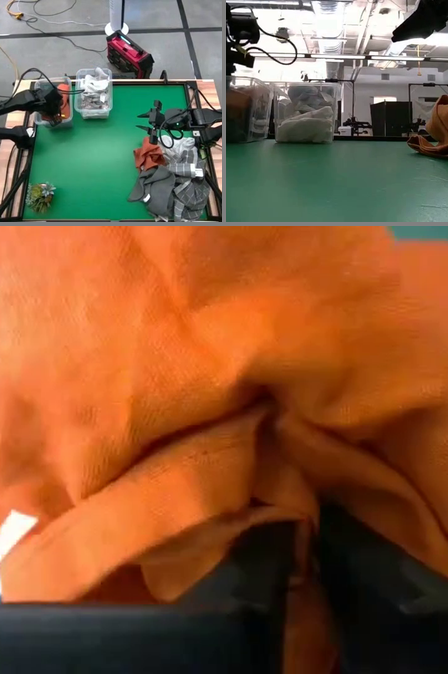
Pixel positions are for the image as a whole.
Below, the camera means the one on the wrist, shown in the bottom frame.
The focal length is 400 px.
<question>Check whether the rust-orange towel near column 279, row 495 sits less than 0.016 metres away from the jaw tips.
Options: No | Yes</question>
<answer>No</answer>
